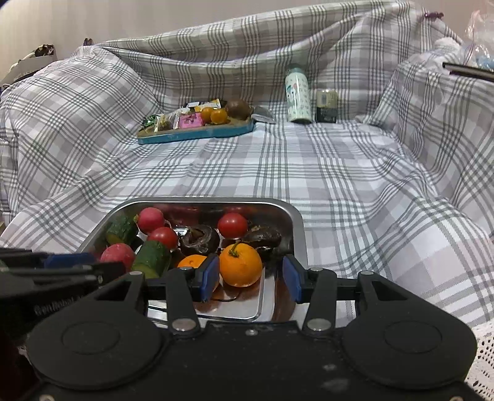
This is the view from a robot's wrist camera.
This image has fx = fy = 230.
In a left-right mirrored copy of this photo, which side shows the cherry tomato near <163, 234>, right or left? right
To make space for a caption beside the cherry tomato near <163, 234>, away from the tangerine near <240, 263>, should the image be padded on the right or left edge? left
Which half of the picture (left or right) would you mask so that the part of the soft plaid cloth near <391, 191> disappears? right
